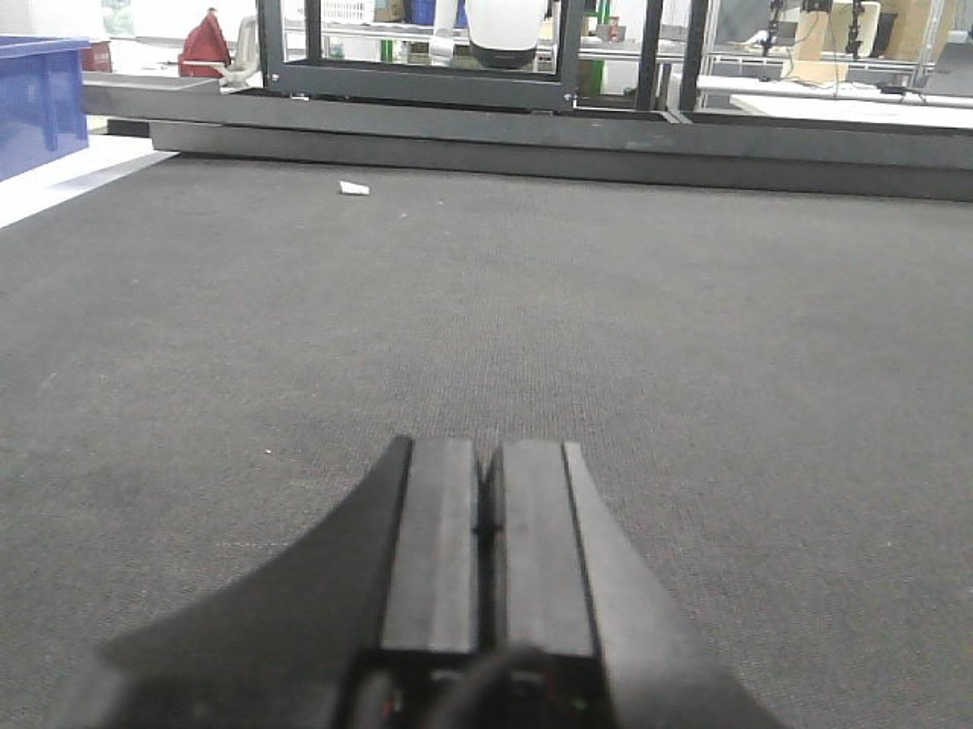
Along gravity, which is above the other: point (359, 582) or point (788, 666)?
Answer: Point (359, 582) is higher.
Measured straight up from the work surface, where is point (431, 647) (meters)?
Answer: Its height is 0.151 metres.
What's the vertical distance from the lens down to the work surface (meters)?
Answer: The camera is at 0.210 metres.
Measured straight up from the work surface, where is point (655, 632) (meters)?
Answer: It's 0.152 metres up.
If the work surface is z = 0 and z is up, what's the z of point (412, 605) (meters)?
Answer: It's 0.151 metres up.
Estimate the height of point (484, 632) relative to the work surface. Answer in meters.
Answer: It's 0.147 metres up.
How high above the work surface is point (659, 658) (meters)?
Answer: Its height is 0.153 metres.
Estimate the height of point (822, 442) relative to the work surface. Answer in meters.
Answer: Its height is 0.000 metres.
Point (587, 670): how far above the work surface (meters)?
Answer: Its height is 0.152 metres.
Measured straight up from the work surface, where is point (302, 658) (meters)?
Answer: It's 0.158 metres up.
